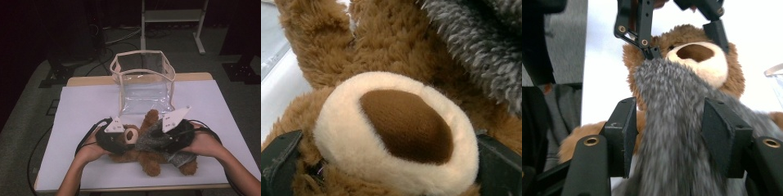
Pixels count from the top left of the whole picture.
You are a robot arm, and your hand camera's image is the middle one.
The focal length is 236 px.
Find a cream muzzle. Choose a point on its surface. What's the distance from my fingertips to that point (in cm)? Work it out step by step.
Where the fingertips would meet: at (382, 143), depth ≈ 11.2 cm
Cream muzzle: at (350, 139), depth ≈ 7.6 cm
Ahead = object depth − fingertip depth = 7.6 − 11.2 = -3.6 cm
Right of the fingertips ≈ -1.4 cm
Down from the fingertips ≈ -0.3 cm
Straight-line distance = √(ahead² + right² + down²) = √((-3.6)² + (-1.4)² + (-0.3)²) = 3.9 cm
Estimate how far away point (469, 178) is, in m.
0.076
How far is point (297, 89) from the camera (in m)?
0.237
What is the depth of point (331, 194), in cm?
7.9
